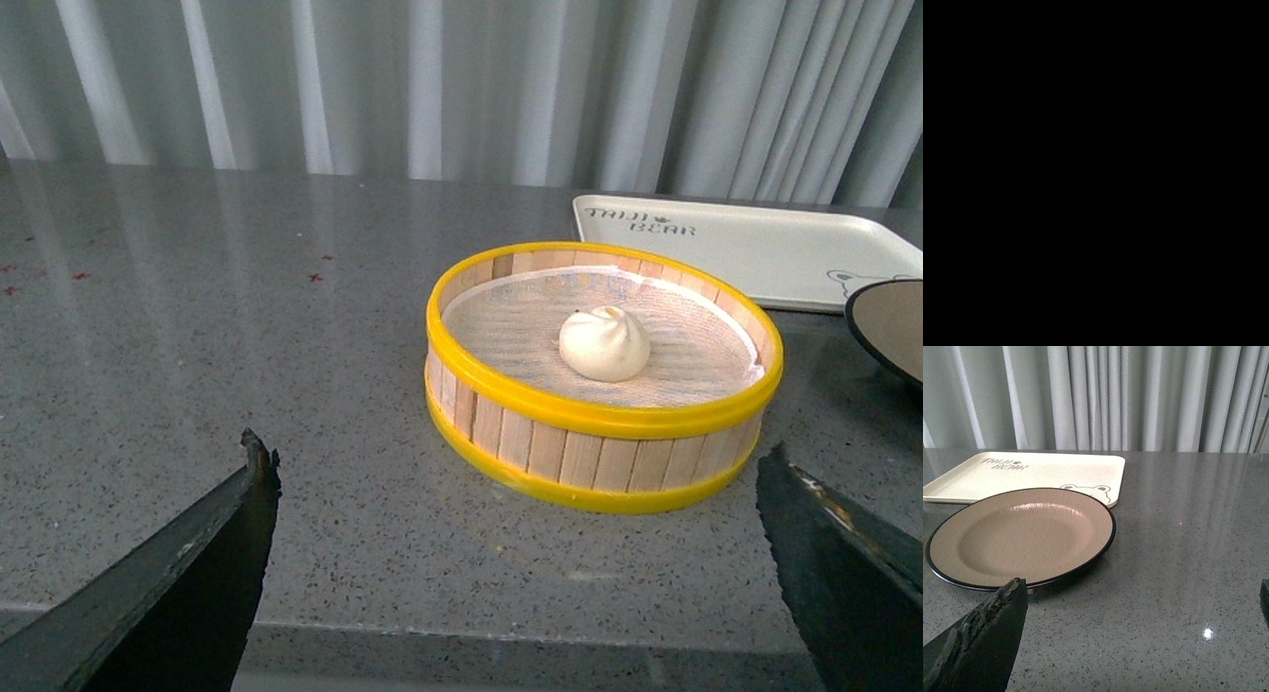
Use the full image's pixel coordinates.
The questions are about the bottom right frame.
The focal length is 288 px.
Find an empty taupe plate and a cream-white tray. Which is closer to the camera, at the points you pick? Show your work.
Empty taupe plate: pixel (1021, 535), depth ≈ 39.0 cm
Cream-white tray: pixel (1021, 476), depth ≈ 62.1 cm
Comparison: 39.0 < 62.1
Closer to the camera: empty taupe plate
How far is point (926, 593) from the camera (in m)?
0.32
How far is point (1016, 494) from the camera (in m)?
0.43
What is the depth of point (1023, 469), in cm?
65.5
